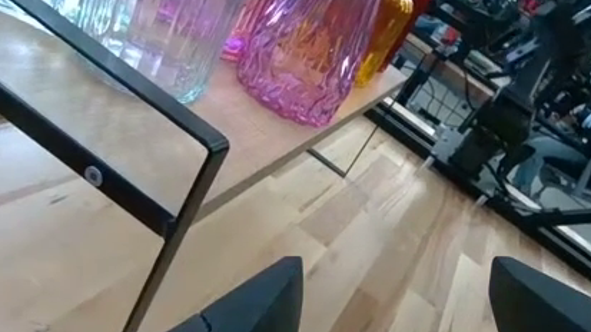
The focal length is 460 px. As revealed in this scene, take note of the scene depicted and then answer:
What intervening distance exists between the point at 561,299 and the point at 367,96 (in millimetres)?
327

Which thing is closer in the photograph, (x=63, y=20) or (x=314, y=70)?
(x=63, y=20)

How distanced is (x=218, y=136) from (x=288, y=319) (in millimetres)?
81

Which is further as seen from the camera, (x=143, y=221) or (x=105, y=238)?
(x=105, y=238)

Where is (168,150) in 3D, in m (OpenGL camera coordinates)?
(-0.050, 0.006, -0.195)

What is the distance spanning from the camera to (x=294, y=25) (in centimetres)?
26.5

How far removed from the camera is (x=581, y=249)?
73.1 centimetres

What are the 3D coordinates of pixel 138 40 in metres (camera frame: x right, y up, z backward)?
(-0.065, 0.052, -0.208)

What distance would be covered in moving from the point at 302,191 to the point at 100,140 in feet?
1.11

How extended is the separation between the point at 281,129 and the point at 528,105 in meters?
0.54

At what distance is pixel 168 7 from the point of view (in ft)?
0.67

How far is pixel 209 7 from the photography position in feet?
0.68

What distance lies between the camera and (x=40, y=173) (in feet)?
1.18

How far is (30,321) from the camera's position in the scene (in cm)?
26.9

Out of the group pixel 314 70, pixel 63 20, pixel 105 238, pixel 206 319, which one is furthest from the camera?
pixel 105 238

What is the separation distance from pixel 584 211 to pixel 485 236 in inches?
7.46

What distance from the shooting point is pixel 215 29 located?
0.22 meters

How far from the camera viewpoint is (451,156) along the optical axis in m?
0.75

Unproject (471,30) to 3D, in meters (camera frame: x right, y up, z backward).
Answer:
(0.691, 0.532, -1.773)

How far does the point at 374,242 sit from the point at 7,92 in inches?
14.83

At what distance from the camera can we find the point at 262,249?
0.40 metres

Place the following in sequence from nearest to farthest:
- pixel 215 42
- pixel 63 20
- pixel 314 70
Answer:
1. pixel 63 20
2. pixel 215 42
3. pixel 314 70

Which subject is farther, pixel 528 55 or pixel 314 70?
pixel 528 55
